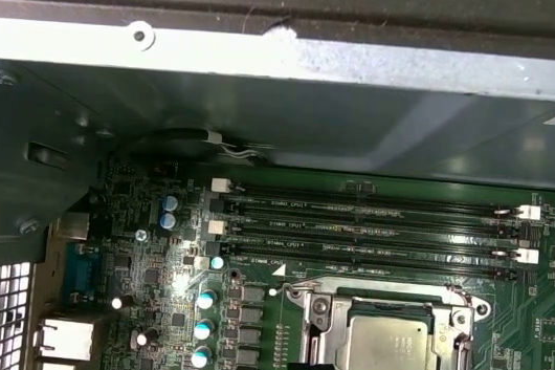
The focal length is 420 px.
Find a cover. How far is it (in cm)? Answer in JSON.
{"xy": [322, 340], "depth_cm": 20.3}
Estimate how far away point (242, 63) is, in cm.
6.7
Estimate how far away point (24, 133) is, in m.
0.124
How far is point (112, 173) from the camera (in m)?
0.218
